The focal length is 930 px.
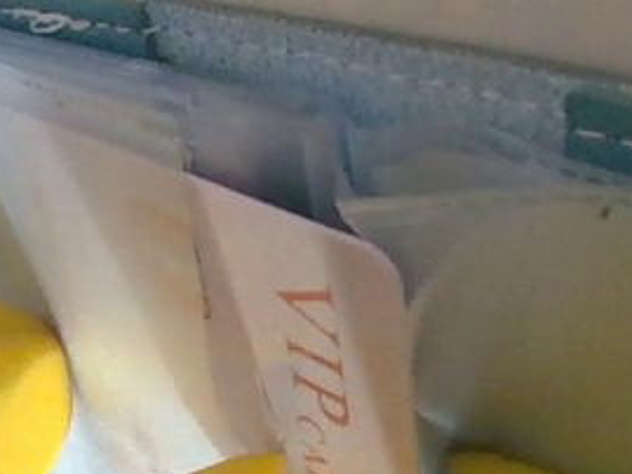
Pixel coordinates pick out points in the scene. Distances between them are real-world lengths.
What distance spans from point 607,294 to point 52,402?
2.87 inches

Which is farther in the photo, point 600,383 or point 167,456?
point 167,456

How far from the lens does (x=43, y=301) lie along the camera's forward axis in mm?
116

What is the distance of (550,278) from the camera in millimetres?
72

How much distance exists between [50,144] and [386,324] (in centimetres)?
4.2

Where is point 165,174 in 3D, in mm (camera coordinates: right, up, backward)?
(-14, 6, -86)

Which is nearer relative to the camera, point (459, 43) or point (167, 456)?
point (459, 43)

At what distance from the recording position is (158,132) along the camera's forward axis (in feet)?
0.278

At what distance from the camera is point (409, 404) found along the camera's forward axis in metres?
0.081

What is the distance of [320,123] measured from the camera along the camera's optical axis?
7.7cm

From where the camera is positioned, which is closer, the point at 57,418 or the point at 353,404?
the point at 353,404

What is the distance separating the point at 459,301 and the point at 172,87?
0.105 ft

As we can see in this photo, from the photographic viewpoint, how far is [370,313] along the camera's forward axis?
78mm

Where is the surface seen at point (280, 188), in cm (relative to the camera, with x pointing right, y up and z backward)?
(-0.3, 0.4, -8.0)

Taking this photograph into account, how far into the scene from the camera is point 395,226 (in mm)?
77

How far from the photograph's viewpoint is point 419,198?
7.5cm

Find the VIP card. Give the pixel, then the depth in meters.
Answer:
(318, 386), 0.086 meters
